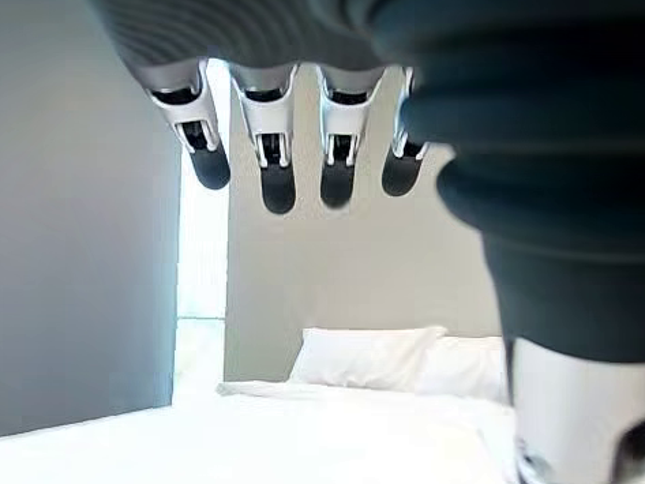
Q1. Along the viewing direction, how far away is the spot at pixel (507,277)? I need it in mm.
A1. Depth: 76 millimetres.

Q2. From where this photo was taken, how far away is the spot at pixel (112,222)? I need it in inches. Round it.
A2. I'd say 47 inches.

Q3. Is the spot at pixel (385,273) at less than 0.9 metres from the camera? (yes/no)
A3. no

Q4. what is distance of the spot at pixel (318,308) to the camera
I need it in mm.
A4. Maybe 1306 millimetres.

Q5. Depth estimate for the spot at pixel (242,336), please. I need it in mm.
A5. I'd estimate 1340 millimetres.

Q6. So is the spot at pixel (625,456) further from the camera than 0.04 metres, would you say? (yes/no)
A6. yes

